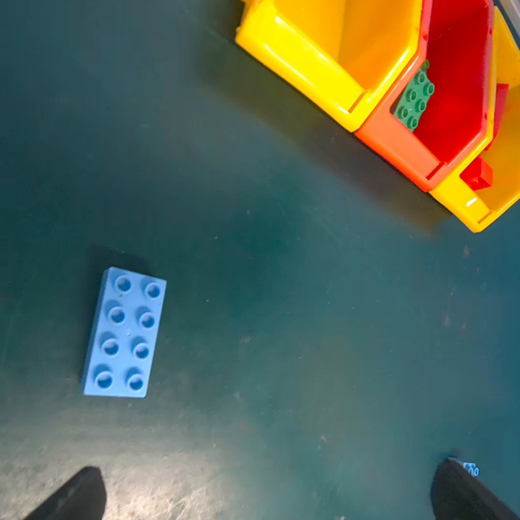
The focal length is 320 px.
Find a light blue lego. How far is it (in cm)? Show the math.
Location: (124, 332)
Opposite edges: (92, 329), (155, 341)
Size in pixels = sqrt((155 - 92)^2 + (341 - 329)^2) = 64 px
Real size ≈ 3.3 cm
Distance = focal length * real size / size in pixels = 320 * 3.3 / 64 = 16.5 cm
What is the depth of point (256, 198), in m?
0.252
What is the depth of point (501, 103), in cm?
38.7
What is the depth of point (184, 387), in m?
0.217
